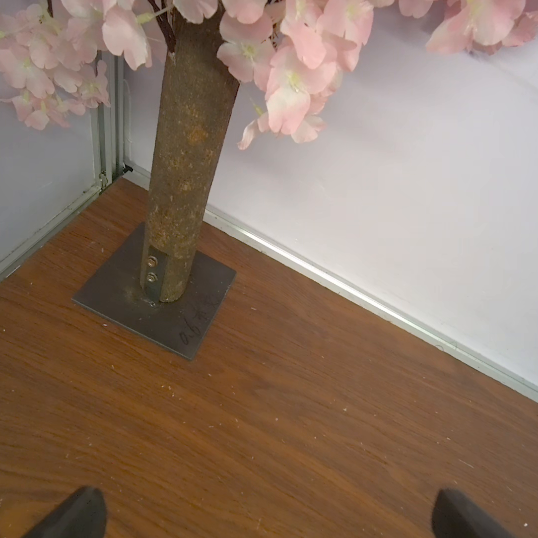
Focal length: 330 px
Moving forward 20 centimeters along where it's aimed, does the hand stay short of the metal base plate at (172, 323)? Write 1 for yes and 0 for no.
1
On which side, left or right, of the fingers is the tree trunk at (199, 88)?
left
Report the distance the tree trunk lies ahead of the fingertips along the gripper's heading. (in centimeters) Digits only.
19.0
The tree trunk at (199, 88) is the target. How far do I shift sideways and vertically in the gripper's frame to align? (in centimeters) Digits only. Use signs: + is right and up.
-4.5, 10.7
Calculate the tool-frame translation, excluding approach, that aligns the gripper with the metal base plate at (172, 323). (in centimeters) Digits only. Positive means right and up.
-10.9, -10.6
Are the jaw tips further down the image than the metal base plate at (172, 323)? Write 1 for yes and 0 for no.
1
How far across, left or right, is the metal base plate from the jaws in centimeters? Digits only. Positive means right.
-10.9
